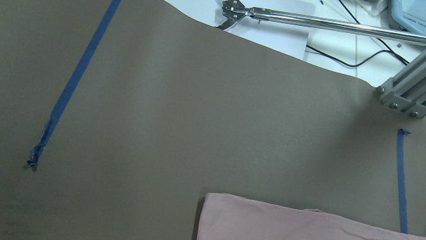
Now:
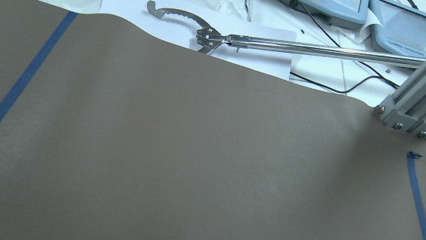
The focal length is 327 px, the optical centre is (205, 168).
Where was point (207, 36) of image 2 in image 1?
[231, 8]
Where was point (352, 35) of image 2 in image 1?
[369, 7]
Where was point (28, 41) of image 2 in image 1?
[86, 21]
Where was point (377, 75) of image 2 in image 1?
[388, 49]
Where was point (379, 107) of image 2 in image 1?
[380, 88]
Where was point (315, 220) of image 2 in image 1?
[314, 181]
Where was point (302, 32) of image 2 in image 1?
[321, 2]
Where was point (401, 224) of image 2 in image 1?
[383, 188]
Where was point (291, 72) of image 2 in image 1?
[307, 45]
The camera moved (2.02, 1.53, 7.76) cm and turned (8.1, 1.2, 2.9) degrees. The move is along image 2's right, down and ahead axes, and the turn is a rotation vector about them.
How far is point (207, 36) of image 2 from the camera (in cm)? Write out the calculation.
Same point in image 1: (231, 8)
Lens distortion: small
Corrected for the turn = (231, 8) rotated by (-8.1, -1.2, -2.9) degrees = (216, 61)
Parallax in y = 61 - 36 = 25 px
Pixels from centre = 61 - 168 = -107 px
Depth = (focal length * move down - pixels from centre * move ahead) / parallax = (327 * 1.53 - (-107) * 7.76) / 25 = (500.31 - (-830.32)) / 25 = 1330.63 / 25 = 53.2 cm
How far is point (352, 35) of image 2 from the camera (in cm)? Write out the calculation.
Same point in image 1: (369, 7)
Lens distortion: small
Corrected for the turn = (369, 7) rotated by (-8.1, -1.2, -2.9) degrees = (345, 55)
Parallax in y = 55 - 35 = 20 px
Pixels from centre = 55 - 168 = -113 px
Depth = (focal length * move down - pixels from centre * move ahead) / parallax = (327 * 1.53 - (-113) * 7.76) / 20 = (500.31 - (-876.88)) / 20 = 1377.19 / 20 = 68.9 cm
